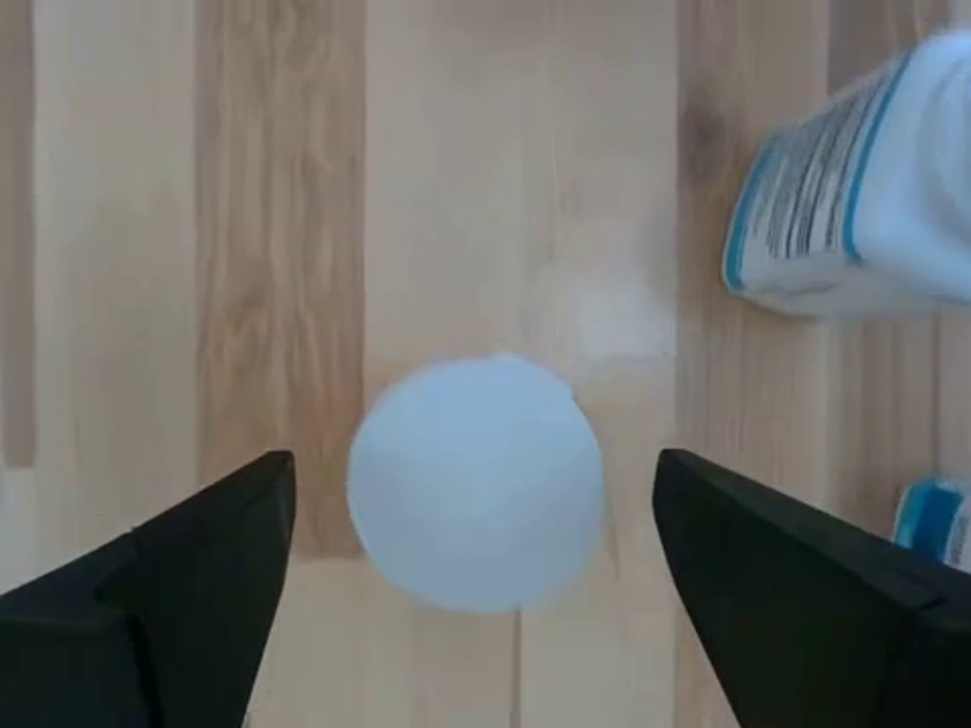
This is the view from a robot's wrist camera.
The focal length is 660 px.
Prompt: If detections are sorted by top-left-origin y in descending order, which comes first, the round white cap near (x=474, y=478) or the white bottle near (x=897, y=211)?
Response: The round white cap

Prompt: To line the white bottle near (x=897, y=211) up vertically with the round white cap near (x=474, y=478) in the picture, must the white bottle near (x=897, y=211) slide to the left?
Response: Yes

